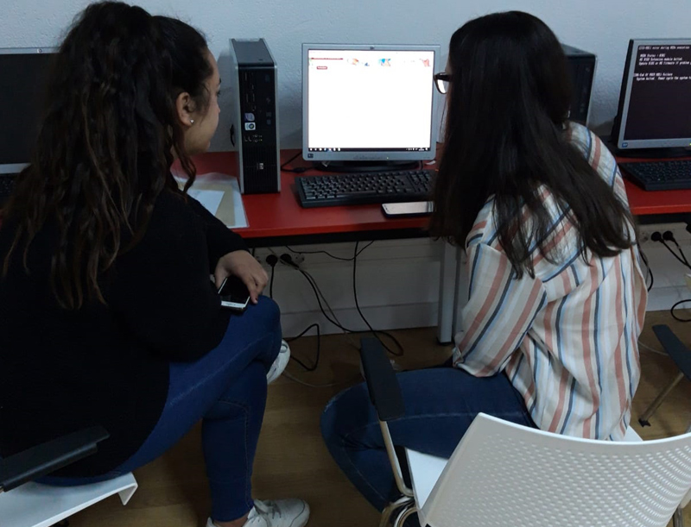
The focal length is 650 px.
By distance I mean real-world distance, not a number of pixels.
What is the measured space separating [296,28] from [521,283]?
4.03 ft

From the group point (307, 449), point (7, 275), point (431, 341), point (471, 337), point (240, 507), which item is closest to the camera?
point (7, 275)

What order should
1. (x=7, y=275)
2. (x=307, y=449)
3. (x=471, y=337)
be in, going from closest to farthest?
1. (x=7, y=275)
2. (x=471, y=337)
3. (x=307, y=449)

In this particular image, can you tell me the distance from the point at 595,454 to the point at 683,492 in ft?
0.87

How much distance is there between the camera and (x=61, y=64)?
1044 mm

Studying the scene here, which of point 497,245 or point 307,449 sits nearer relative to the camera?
point 497,245

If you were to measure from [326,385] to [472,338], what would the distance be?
1.01 m

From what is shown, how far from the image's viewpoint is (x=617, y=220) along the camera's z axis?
1153mm

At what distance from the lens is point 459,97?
122cm

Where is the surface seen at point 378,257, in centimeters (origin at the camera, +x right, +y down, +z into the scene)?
(12, -2, 232)

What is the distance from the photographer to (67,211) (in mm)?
1013

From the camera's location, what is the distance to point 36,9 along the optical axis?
1.84m

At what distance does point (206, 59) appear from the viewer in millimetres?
1165

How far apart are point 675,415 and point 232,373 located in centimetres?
148

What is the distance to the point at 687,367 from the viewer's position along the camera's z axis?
1.20 metres

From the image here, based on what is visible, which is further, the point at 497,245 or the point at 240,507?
the point at 240,507

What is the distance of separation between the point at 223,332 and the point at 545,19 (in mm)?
1510

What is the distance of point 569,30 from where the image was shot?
211cm

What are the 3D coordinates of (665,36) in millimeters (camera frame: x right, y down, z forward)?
(1064, -755, 2158)

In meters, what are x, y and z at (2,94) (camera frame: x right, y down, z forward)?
(-0.90, -0.45, 1.71)

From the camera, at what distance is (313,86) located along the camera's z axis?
6.05 feet

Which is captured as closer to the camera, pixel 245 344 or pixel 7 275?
pixel 7 275

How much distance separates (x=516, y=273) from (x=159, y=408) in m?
0.67
